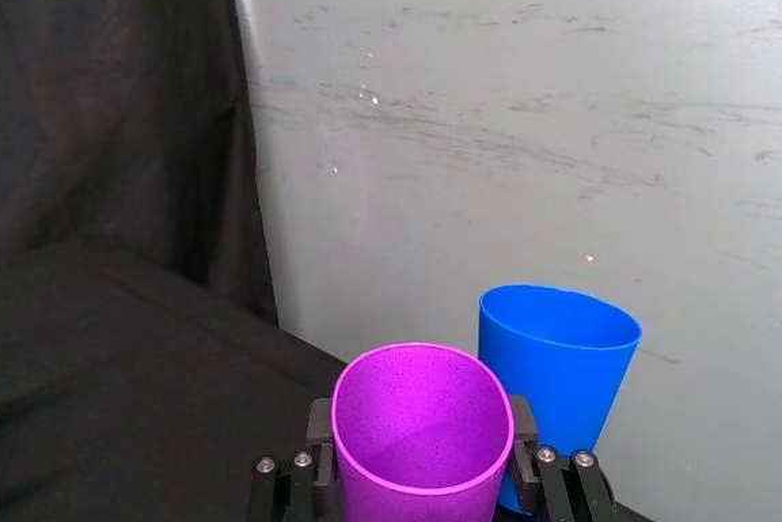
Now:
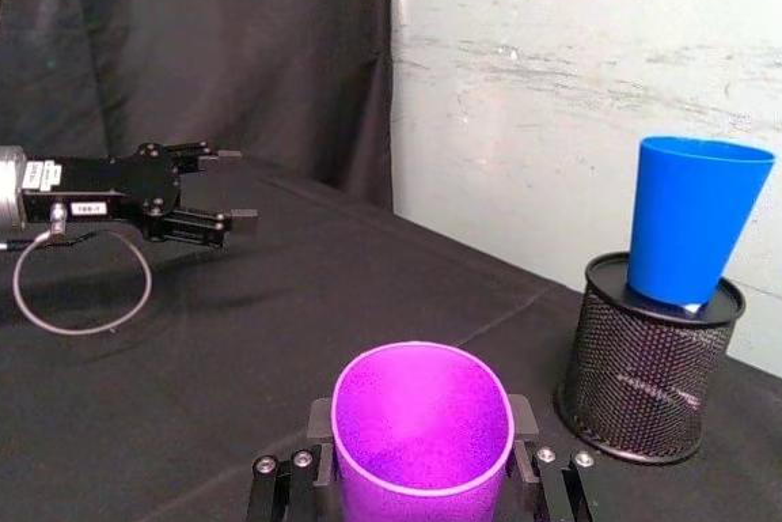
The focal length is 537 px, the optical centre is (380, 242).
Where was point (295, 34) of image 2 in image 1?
[126, 91]
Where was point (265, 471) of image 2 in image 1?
on the gripper
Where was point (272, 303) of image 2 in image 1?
[46, 499]
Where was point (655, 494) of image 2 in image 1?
out of view
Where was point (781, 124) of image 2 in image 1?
[651, 179]
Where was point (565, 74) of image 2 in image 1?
[429, 121]
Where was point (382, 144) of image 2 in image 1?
[251, 199]
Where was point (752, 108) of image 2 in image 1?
[621, 161]
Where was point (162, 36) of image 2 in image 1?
out of view
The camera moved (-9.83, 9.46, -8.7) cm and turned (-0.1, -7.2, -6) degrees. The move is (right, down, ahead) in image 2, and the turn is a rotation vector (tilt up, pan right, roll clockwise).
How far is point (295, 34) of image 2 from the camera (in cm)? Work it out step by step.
In image 1: (126, 91)
Lens distortion: small
Corrected for the turn = (126, 91) rotated by (0.1, 7.2, 6) degrees = (220, 76)
Parallax in x = 220 - 295 = -75 px
Pixels from centre = 220 - 380 = -160 px
Depth = (focal length × move right - pixels from centre × move ahead) / parallax = (537 × (-9.83) - (-160) × (-8.7)) / (-75) = (-5278.71 - 1392) / (-75) = -6670.71 / (-75) = 88.9 cm
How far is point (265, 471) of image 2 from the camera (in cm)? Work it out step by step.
In image 1: it moves with the camera, so can't triangulate
Estimated depth ≈ 13.9 cm
